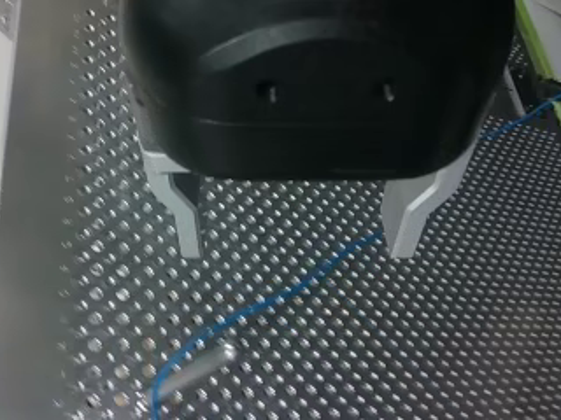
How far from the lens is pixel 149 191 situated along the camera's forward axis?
0.463 meters

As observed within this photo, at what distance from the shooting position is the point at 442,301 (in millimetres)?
576

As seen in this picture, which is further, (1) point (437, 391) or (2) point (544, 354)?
(2) point (544, 354)

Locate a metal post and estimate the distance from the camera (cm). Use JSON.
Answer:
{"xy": [205, 368], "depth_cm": 41.5}

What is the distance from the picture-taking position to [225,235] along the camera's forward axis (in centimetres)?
48.0

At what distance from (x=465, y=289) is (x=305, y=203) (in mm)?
212

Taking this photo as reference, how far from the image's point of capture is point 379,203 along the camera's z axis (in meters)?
0.592

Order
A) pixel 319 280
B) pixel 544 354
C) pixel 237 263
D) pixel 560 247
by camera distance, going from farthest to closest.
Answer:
pixel 560 247
pixel 544 354
pixel 319 280
pixel 237 263

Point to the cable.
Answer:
(290, 291)

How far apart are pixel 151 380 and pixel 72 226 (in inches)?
5.34

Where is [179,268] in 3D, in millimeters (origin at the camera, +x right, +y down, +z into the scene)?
(-85, 49, 442)

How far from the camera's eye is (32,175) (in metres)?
0.419

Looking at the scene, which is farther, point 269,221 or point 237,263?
point 269,221

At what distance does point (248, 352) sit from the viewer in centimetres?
43.9

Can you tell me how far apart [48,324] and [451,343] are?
1.284ft

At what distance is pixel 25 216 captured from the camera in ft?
1.317

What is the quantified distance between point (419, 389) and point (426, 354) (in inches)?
1.44

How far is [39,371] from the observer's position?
35.8 centimetres

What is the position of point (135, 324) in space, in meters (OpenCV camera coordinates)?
(-0.111, 0.089, 0.404)
